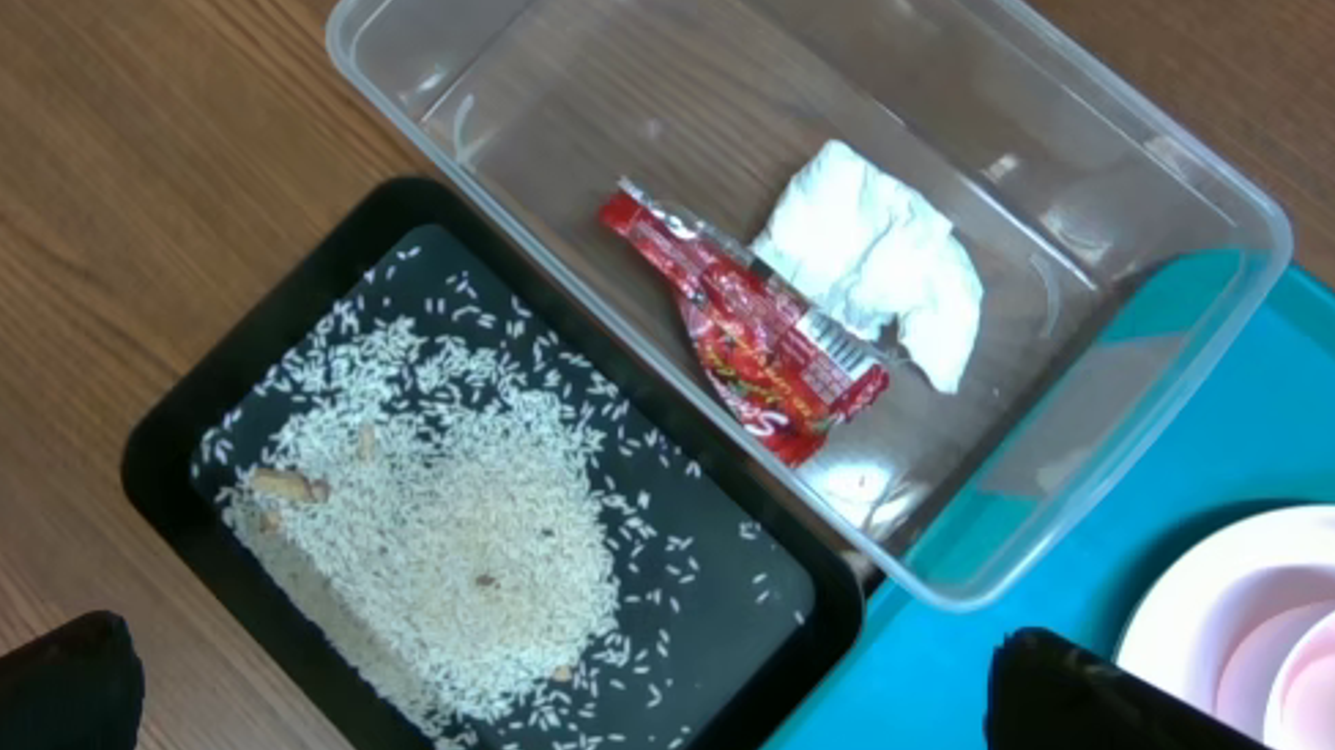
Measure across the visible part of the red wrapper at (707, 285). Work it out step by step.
Actual span ≈ 13.1 cm
Endpoints: (616, 194), (842, 421)
Span in pixels = √((842 − 616)² + (421 − 194)²) = 320 px
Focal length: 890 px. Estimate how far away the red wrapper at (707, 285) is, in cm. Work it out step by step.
Distance from the camera = focal length × actual span ÷ span in pixels = 890 × 13.1 ÷ 320 = 36.4 cm
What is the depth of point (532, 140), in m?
0.42
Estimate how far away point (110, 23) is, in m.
0.45
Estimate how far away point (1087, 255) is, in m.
0.39
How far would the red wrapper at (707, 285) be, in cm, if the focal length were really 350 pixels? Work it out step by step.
Distance from the camera = focal length × actual span ÷ span in pixels = 350 × 13.1 ÷ 320 = 14.3 cm
